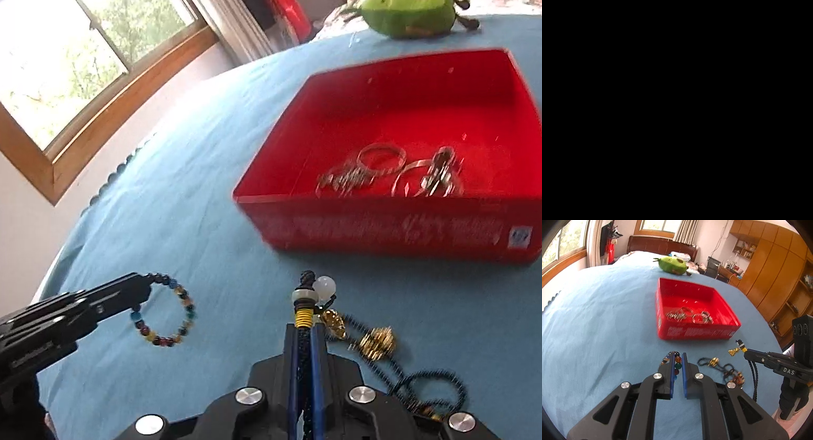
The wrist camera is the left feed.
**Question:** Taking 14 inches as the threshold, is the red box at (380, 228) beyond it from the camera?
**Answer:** no

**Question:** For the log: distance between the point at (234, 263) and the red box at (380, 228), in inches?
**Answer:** 6.5 inches

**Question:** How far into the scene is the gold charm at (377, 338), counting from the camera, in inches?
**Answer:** 8.0 inches

